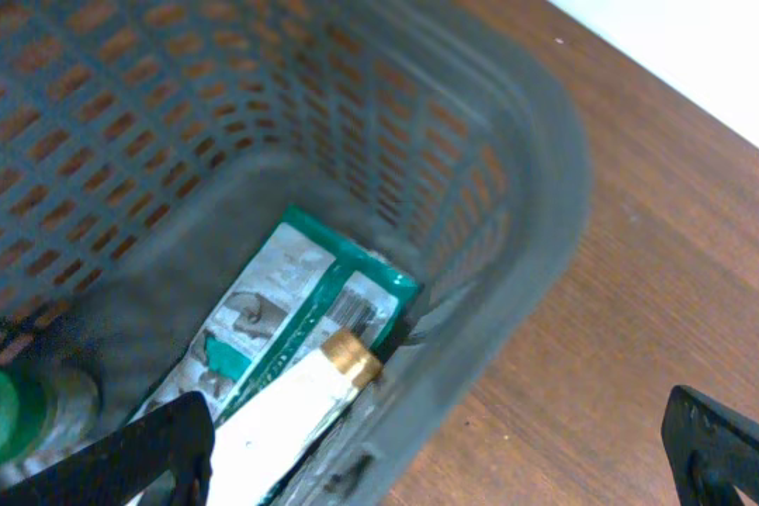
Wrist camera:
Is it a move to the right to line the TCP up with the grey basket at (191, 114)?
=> no
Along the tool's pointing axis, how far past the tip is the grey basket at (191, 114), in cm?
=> Approximately 28.8cm.
